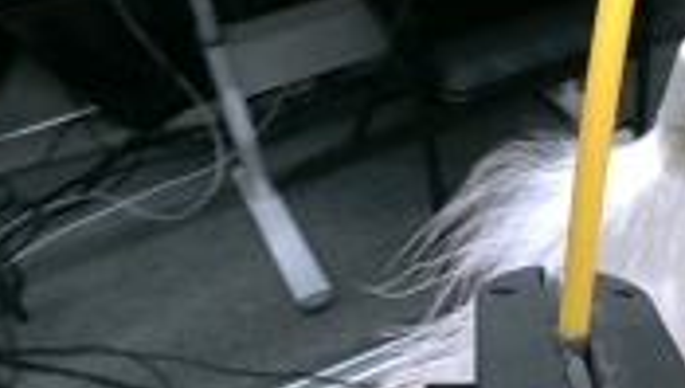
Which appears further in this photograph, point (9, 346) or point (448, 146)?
point (448, 146)

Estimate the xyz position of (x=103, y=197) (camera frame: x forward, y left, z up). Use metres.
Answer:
(2.122, 0.547, -0.017)

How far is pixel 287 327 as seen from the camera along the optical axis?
1.62m

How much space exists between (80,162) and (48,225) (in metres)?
0.25

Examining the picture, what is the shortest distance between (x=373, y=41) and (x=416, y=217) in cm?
38.2

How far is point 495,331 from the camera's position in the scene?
0.10 m

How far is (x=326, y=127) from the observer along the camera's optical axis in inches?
86.12

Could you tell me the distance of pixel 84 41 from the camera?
2.11 m

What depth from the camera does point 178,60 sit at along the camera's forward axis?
6.809ft

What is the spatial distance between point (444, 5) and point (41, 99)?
4.292ft

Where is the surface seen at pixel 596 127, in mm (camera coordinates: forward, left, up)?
(93, -28, 7)

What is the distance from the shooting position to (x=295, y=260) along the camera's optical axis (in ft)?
5.62

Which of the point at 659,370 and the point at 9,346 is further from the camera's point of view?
the point at 9,346

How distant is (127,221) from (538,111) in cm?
97.8

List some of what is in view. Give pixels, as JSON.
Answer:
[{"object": "thin yellow wand", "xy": [604, 64]}]

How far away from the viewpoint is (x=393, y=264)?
170.4 centimetres

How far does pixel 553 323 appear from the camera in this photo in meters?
0.10
